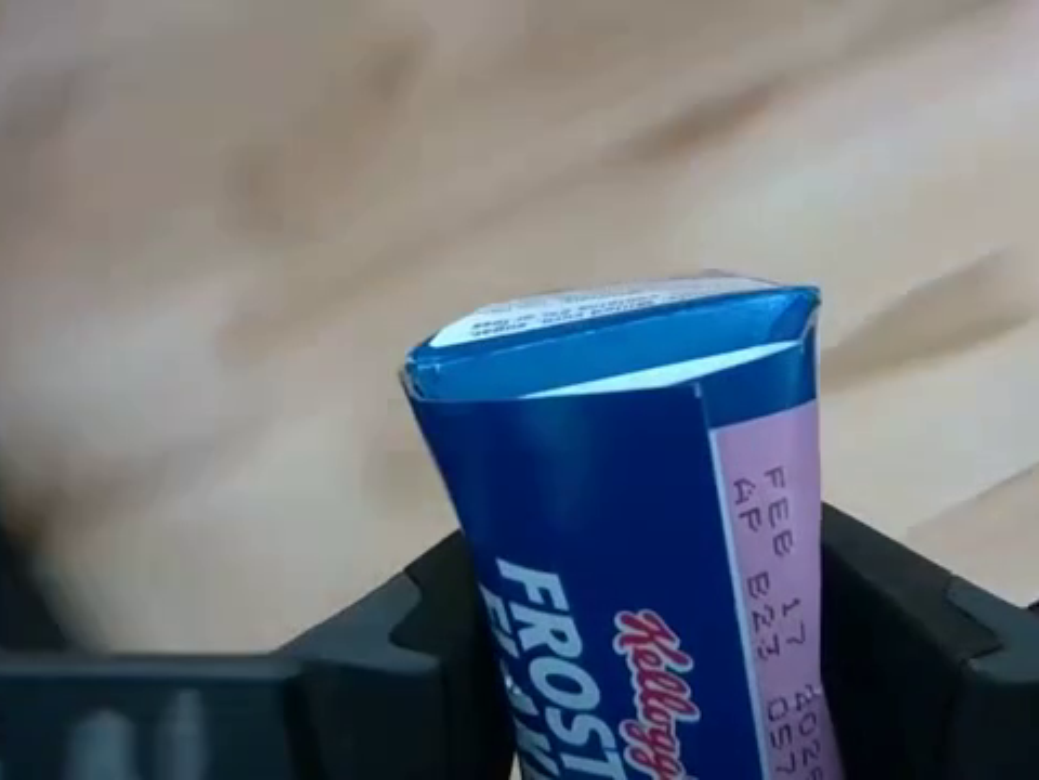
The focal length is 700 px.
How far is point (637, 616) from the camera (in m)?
0.056
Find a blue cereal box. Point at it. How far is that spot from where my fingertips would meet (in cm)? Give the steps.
Where the fingertips would meet: pixel (664, 518), depth ≈ 11.0 cm
Blue cereal box: pixel (617, 399), depth ≈ 5.4 cm
Forward = object depth - fingertip depth = 5.4 - 11.0 = -5.6 cm
Right of the fingertips ≈ -0.9 cm
Down from the fingertips ≈ -1.9 cm
Total distance = √(forward² + right² + down²) = √((-5.6)² + (-0.9)² + (-1.9)²) = 6.0 cm
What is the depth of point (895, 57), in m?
0.254
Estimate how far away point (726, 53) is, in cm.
24.6
